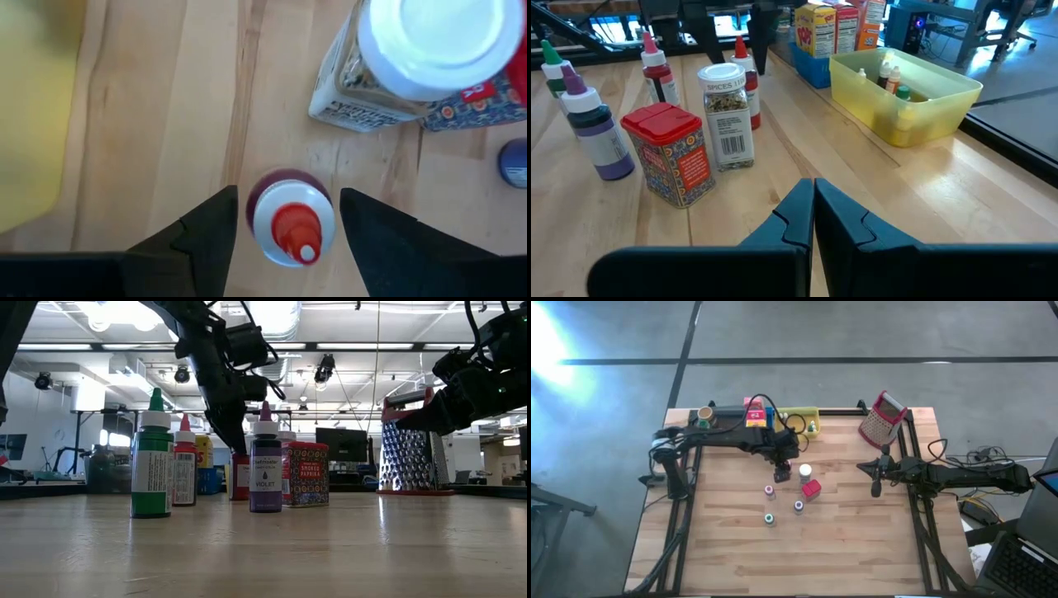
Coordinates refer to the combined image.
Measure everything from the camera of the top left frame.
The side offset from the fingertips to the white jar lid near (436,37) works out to 38mm right.
